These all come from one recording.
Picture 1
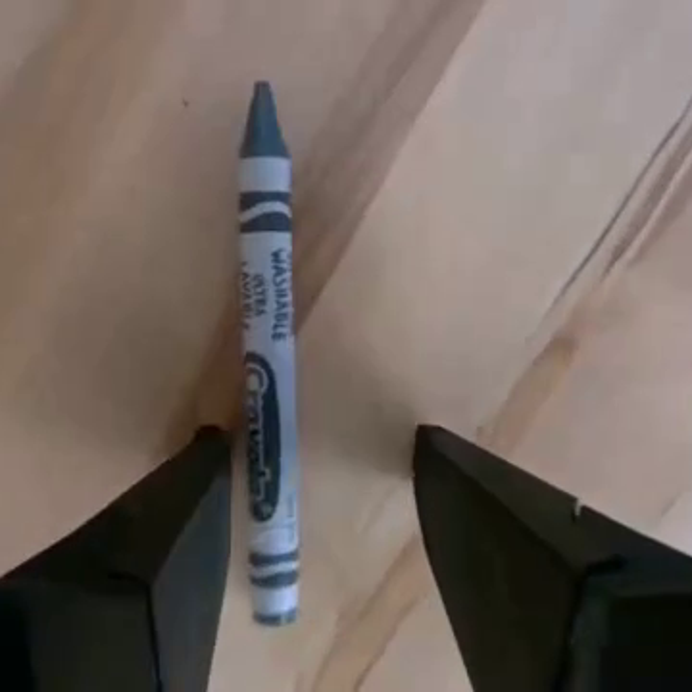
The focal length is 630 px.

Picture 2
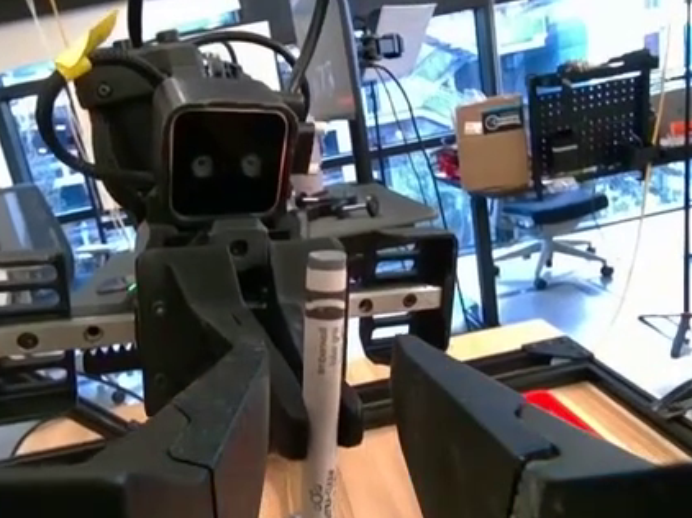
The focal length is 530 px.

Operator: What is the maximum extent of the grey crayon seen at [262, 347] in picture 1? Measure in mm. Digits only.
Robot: 92
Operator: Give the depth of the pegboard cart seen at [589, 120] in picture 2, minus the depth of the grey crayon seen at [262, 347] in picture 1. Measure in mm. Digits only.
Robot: 1934
